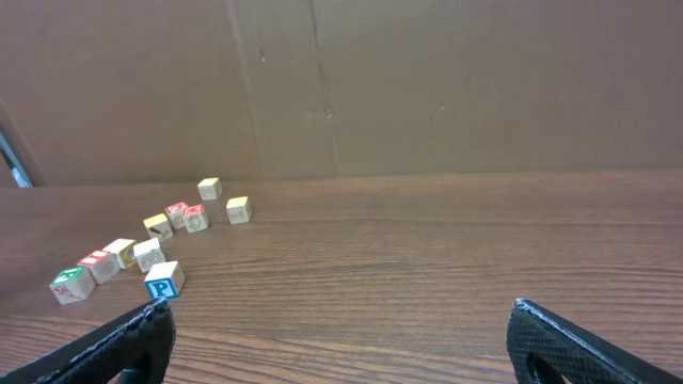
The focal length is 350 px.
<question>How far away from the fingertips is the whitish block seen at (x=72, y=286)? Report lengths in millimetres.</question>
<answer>448 mm.</answer>
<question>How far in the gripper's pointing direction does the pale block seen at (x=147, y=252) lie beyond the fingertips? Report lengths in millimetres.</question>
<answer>294 mm.</answer>
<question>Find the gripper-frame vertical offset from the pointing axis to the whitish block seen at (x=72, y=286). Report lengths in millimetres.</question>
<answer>200 mm down.</answer>
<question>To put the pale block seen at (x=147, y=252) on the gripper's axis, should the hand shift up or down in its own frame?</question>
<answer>Down.</answer>
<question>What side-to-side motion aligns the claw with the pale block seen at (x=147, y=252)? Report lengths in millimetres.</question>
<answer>246 mm to the left.</answer>
